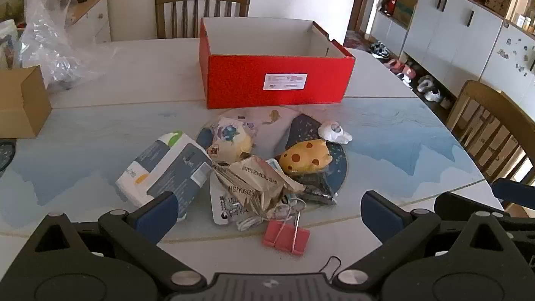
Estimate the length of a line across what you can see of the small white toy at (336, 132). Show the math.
True span ~ 6.2 cm
Edge pixels: (318, 128), (352, 136)
Span in the image = sqrt((352 - 318)**2 + (136 - 128)**2) = 35 px
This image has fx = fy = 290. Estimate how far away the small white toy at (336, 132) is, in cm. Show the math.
Distance from the camera = focal length * true span / span in the image = 290 * 6.2 / 35 = 51.4 cm
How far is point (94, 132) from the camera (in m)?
0.426
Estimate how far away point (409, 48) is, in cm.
257.7
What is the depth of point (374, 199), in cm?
12.0
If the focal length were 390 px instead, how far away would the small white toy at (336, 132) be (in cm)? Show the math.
Distance from the camera = focal length * true span / span in the image = 390 * 6.2 / 35 = 69.1 cm
